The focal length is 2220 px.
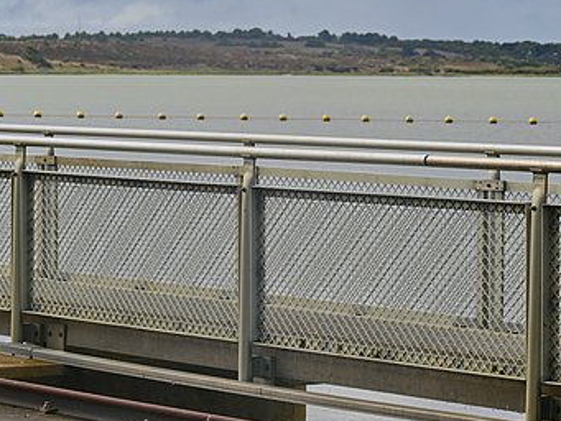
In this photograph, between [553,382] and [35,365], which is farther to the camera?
[35,365]

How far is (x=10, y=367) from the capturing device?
12.1 meters

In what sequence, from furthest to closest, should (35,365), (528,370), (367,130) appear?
(367,130) → (35,365) → (528,370)

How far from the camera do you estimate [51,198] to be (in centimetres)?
1251

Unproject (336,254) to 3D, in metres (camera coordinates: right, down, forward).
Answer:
(0.27, 0.21, 10.93)

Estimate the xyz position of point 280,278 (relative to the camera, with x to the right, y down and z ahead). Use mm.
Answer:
(0, 341, 11137)

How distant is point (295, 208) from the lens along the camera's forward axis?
36.6ft

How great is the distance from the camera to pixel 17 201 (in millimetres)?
12612

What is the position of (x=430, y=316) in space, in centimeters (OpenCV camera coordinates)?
(71, 50, 1054)

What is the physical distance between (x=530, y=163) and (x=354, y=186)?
4.23 feet

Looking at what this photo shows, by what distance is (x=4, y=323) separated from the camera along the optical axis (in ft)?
42.3

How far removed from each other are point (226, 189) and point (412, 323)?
4.58 ft

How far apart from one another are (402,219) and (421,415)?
1.06m

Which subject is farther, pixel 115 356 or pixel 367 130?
pixel 367 130

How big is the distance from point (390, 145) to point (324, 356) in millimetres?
1932

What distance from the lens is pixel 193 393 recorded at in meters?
12.2

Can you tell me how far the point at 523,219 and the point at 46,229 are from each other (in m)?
3.40

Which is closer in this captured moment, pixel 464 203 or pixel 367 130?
pixel 464 203

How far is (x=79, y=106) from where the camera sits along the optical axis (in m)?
73.1

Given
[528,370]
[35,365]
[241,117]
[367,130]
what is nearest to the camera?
[528,370]

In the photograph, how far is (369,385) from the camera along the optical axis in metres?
10.8

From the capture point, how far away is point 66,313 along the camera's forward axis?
484 inches

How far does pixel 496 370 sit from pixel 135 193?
104 inches
